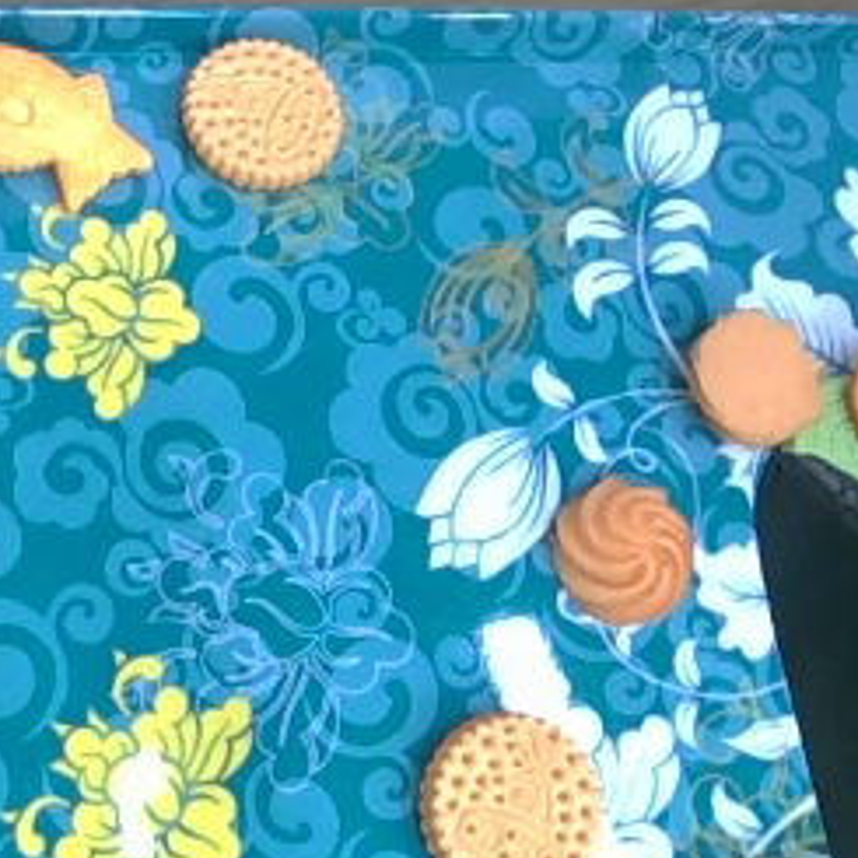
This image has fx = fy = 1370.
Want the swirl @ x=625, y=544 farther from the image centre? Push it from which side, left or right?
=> left
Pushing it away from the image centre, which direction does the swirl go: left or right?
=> right
